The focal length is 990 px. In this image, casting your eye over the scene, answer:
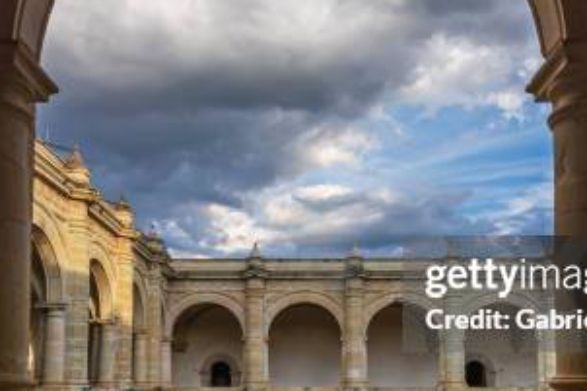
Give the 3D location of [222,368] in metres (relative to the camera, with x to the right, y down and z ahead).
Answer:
(-2.45, 5.97, 34.33)

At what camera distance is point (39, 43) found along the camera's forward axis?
4.87 metres

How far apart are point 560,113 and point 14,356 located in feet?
8.98

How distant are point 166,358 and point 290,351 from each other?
620cm

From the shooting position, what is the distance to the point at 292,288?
29426 millimetres

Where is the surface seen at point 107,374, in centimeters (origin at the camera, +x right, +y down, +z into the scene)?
(-402, 387, 2155)

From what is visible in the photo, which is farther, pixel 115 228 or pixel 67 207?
pixel 115 228

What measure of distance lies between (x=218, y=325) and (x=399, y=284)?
23.9 feet

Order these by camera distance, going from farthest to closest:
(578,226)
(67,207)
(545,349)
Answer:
(545,349) → (67,207) → (578,226)

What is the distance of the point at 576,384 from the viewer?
4.34 m

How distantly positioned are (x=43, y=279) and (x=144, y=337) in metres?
7.65

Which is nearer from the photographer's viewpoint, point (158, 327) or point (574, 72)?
point (574, 72)

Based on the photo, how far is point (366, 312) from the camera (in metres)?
29.2

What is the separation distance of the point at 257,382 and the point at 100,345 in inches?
293

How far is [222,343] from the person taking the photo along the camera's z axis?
3386cm

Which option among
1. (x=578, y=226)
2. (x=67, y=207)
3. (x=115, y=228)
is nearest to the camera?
(x=578, y=226)

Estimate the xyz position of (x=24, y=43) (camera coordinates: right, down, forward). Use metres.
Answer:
(-1.26, -0.71, 4.59)

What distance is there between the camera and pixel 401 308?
32.0 meters

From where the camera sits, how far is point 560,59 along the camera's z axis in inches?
178

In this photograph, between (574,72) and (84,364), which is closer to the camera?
(574,72)

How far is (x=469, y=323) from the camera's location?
5.29 m

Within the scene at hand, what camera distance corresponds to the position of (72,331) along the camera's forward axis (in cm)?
1810

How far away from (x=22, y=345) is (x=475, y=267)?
2112 mm
